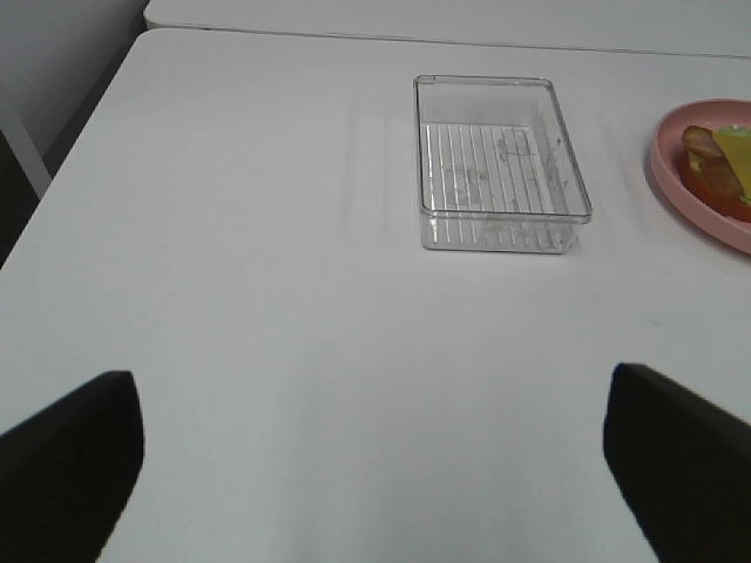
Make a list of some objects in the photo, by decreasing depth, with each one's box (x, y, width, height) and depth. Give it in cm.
1. pink plate: [649, 100, 102, 155]; 54.8 cm
2. clear plastic basket: [414, 75, 177, 178]; 54.5 cm

